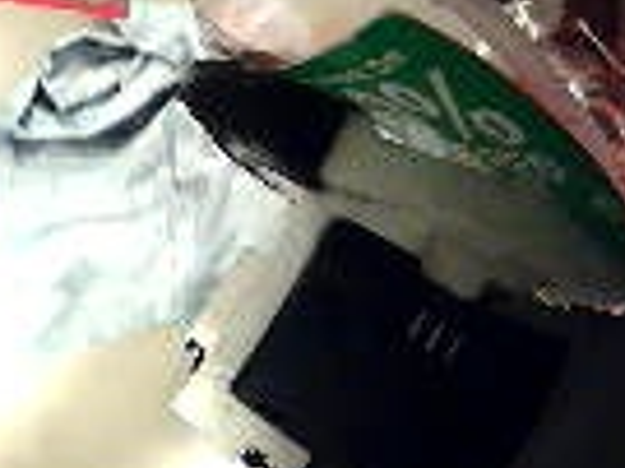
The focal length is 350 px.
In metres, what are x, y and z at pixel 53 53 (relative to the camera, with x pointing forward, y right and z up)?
(0.188, -0.170, 0.139)

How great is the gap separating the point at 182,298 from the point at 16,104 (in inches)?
7.43

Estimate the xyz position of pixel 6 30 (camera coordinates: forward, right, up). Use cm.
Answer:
(21.5, -25.7, 20.8)

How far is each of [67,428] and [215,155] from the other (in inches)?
9.10

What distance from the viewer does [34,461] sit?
169mm

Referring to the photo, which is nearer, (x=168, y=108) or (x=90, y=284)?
(x=90, y=284)

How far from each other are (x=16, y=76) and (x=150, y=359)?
273mm

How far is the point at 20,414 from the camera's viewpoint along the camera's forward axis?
0.172 metres

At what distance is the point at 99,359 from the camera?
21.0 centimetres

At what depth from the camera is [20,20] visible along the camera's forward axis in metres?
0.222

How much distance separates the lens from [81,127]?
0.194 metres

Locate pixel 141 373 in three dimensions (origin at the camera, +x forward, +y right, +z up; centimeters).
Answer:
(22.3, -12.0, -10.4)

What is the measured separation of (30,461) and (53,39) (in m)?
0.370

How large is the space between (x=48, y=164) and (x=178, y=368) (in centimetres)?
19.2

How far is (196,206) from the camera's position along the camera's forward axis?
24.8 centimetres

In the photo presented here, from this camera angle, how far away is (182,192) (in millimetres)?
252

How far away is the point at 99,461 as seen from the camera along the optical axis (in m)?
0.194

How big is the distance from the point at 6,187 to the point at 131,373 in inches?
7.01

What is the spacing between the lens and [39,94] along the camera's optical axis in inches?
7.54
